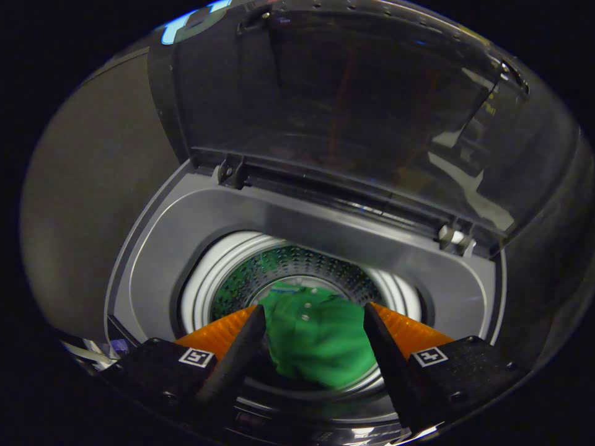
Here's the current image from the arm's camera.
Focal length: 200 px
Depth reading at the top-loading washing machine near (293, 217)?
9.1 in
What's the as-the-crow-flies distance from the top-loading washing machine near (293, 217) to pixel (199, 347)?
7.2 in
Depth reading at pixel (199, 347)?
3.1 in
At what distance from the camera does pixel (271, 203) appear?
9.0 in
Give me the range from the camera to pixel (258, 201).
9.2 in
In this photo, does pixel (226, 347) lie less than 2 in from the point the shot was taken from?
Nope
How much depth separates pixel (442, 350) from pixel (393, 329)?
1.7 in
